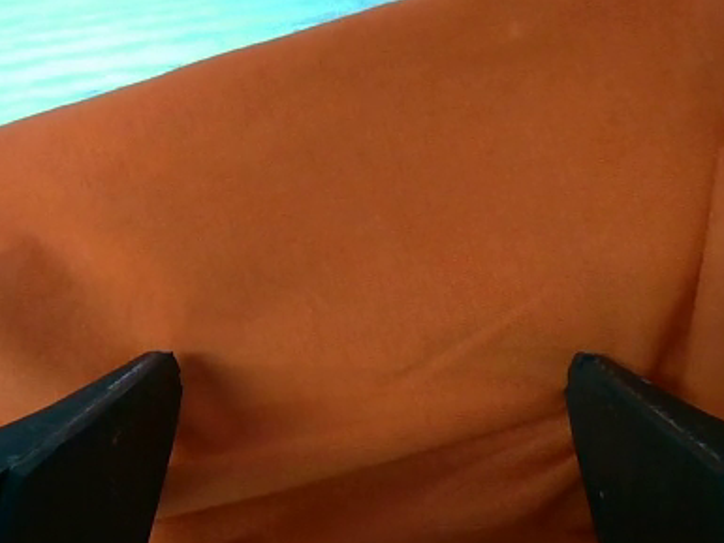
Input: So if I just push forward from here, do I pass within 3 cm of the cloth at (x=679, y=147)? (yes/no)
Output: No
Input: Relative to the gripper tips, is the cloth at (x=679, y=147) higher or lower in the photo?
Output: Higher
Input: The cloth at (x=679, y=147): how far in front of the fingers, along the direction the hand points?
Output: 2.5 cm
